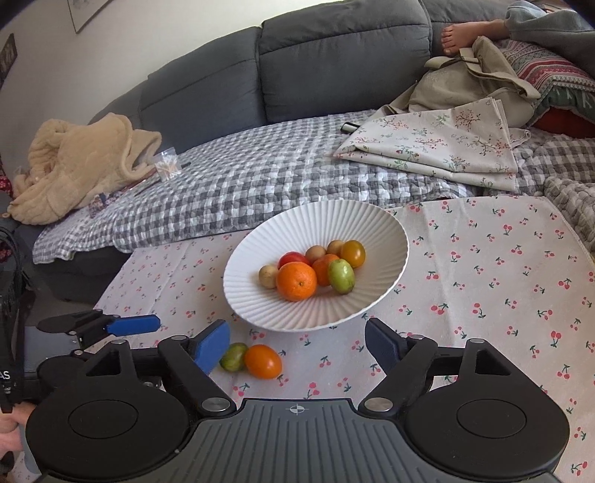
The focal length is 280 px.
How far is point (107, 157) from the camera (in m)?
0.916
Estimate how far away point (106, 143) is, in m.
0.906
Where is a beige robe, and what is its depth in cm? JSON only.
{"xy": [78, 163], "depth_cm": 87.3}
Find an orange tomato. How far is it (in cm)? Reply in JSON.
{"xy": [263, 361], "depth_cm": 24.1}
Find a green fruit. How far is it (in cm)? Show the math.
Location: (340, 276)
Endpoints: (337, 259), (346, 293)
Size in pixels = sqrt((346 - 337)**2 + (293 - 259)**2) = 35 px
Real size ~ 3.6 cm
Depth = focal length * real size / size in pixels = 280 * 3.6 / 35 = 28.8 cm
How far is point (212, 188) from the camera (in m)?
0.508
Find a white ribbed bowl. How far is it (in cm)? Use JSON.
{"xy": [383, 230], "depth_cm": 31.6}
